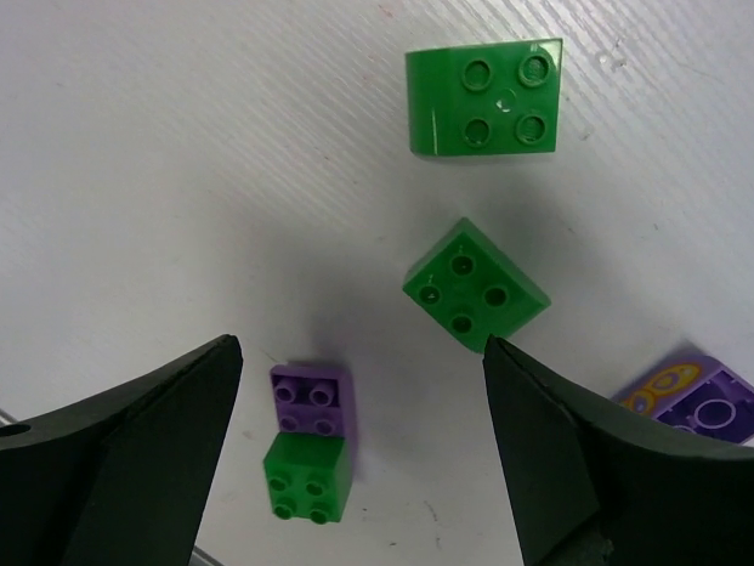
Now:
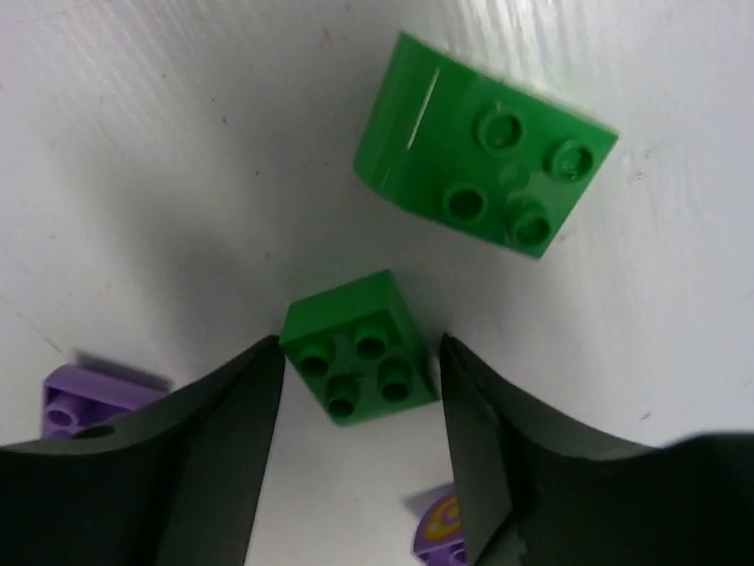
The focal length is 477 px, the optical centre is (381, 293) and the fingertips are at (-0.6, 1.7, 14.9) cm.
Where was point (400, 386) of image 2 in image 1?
[498, 291]
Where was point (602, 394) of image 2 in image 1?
[702, 261]
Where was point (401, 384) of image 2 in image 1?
[497, 289]
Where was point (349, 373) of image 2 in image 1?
[456, 293]
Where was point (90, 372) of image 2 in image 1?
[296, 364]
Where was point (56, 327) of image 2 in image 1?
[270, 347]
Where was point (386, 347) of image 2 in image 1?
[474, 262]
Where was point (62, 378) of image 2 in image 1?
[280, 369]
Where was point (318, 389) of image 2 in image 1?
[438, 312]
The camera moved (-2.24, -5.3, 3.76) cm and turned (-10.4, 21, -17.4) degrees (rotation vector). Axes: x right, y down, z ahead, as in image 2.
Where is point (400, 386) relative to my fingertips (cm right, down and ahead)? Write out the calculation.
Same point in image 1: (498, 291)
Lens distortion: small
Without the rotation = (498, 291) rotated by (10.4, -21, 17.4) degrees = (332, 213)
Parallax in y = 213 − 386 = -173 px
Pixels from centre = 213 − 293 = -80 px
Depth = (focal length × move down − pixels from centre × move ahead) ÷ parallax = (477 × (-5.3) − (-80) × 3.76) ÷ (-173) = (-2528.1 − (-300.8)) ÷ (-173) = -2227.3 ÷ (-173) = 12.9 cm
Right of the camera = (x − centre x) × depth ÷ focal length = (400 − 381) × 12.9 ÷ 477 = 0.5 cm
Down from the camera = (y − centre y) × depth ÷ focal length = (386 − 293) × 12.9 ÷ 477 = 2.5 cm
Offset = (right, down, depth) − fingertips = (0.5, 2.5, 12.9) − (-0.6, 1.7, 14.9) = (1.1, 0.8, -2.0) cm
Would the fingertips close on that exact spot? maybe
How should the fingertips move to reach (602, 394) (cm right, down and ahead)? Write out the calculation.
Same point in image 1: (702, 261)
Lens distortion: small
Without the rotation = (702, 261) rotated by (10.4, -21, 17.4) degrees = (502, 245)
Parallax in y = 245 − 394 = -149 px
Pixels from centre = 245 − 293 = -48 px
Depth = (focal length × move down − pixels from centre × move ahead) ÷ parallax = (477 × (-5.3) − (-48) × 3.76) ÷ (-149) = (-2528.1 − (-180.48)) ÷ (-149) = -2347.62 ÷ (-149) = 15.8 cm
Right of the camera = (x − centre x) × depth ÷ focal length = (602 − 381) × 15.8 ÷ 477 = 7.3 cm
Down from the camera = (y − centre y) × depth ÷ focal length = (394 − 293) × 15.8 ÷ 477 = 3.3 cm
Offset = (right, down, depth) − fingertips = (7.3, 3.3, 15.8) − (-0.6, 1.7, 14.9) = (7.9, 1.6, 0.9) cm
Would the fingertips close on that exact spot? no
